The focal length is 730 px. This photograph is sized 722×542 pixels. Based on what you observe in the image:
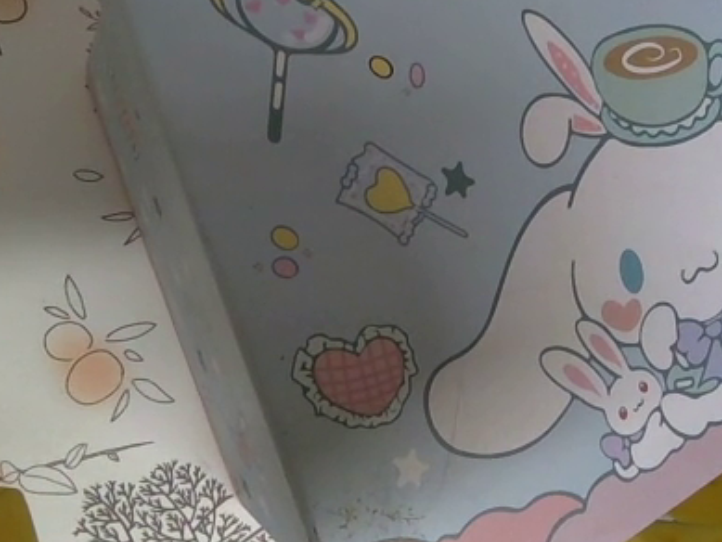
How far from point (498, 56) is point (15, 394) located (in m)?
0.12

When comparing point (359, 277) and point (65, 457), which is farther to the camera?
point (65, 457)

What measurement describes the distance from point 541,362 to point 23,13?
5.24 inches

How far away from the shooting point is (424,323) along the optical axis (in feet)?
0.36

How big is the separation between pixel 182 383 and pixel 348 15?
0.10 m

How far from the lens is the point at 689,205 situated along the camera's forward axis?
135mm

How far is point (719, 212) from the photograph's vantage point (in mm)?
138

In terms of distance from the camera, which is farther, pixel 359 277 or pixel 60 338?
pixel 60 338

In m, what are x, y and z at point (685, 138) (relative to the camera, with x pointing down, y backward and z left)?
(-0.025, -0.134, -0.062)

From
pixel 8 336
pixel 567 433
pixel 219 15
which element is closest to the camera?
pixel 219 15

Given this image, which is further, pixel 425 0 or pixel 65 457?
pixel 65 457

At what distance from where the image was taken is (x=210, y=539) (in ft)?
0.57

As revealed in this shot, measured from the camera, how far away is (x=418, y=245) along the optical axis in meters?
0.11

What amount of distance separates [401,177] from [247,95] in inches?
1.02

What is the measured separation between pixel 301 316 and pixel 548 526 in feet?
0.19

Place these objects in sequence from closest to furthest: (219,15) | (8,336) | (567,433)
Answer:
(219,15) < (567,433) < (8,336)

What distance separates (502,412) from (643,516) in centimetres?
3.9

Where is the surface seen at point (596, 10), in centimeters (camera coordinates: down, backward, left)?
(-4.6, -12.5, -4.2)

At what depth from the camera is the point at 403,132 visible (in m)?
0.11

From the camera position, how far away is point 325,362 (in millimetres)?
105

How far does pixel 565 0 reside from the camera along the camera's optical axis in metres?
0.12

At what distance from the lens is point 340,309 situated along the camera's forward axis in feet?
0.35

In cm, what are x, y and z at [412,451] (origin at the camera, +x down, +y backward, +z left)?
(2.8, -11.1, -0.8)
